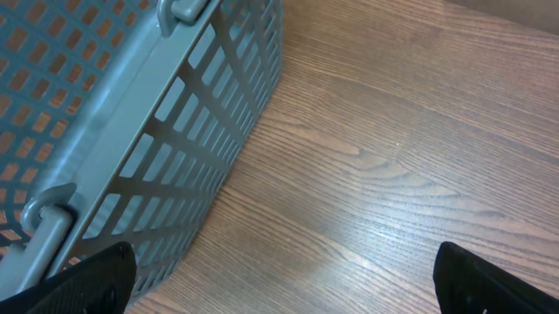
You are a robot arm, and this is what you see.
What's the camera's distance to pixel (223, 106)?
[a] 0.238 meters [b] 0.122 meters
[a]

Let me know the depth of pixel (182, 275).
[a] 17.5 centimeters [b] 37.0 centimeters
[b]

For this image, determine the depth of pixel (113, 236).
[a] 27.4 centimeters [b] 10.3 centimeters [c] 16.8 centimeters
[c]

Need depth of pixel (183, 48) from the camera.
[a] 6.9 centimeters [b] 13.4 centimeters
[b]

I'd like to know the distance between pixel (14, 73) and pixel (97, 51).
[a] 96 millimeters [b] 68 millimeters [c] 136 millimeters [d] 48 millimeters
[a]

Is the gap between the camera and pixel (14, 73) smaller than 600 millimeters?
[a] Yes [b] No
[a]

